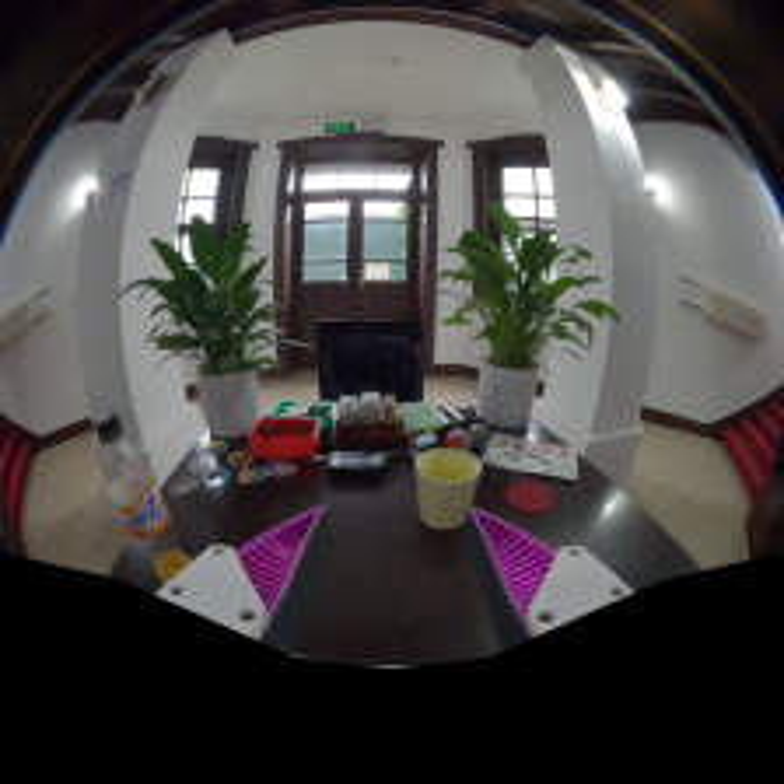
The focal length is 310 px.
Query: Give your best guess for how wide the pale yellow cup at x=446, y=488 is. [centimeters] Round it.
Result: 8 cm
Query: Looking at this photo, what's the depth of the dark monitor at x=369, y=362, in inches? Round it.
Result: 45 in
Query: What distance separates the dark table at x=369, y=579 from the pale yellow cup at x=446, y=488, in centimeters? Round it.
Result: 16 cm
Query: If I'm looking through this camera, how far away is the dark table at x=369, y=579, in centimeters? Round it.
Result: 33 cm
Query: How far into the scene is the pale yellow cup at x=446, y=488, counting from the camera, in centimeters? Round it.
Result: 38 cm
